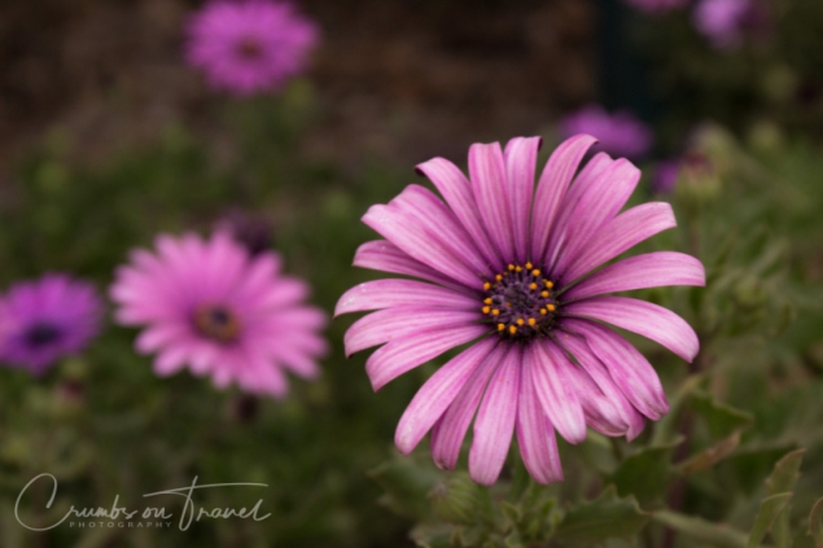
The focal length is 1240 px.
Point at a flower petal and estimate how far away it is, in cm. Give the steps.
Pixel: (495, 420)
Edges: (480, 483), (513, 346)
Span in the image = √((513 − 480)² + (483 − 346)²) = 141 px
Physical span ≈ 2.2 cm
Depth = focal length × physical span / span in the image = 1240 × 2.2 / 141 = 19.3 cm
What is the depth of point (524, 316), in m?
0.214
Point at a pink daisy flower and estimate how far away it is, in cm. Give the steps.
Pixel: (517, 303)
Edges: (408, 451), (611, 158)
Span in the image = √((611 − 408)² + (451 − 158)²) = 356 px
Physical span ≈ 5.9 cm
Depth = focal length × physical span / span in the image = 1240 × 5.9 / 356 = 20.6 cm
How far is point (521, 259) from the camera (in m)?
0.222
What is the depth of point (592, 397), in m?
0.189
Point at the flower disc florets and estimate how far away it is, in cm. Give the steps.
Pixel: (520, 302)
Edges: (506, 270), (535, 336)
Span in the image = √((535 − 506)² + (336 − 270)²) = 72 px
Physical span ≈ 1.3 cm
Depth = focal length × physical span / span in the image = 1240 × 1.3 / 72 = 22.4 cm
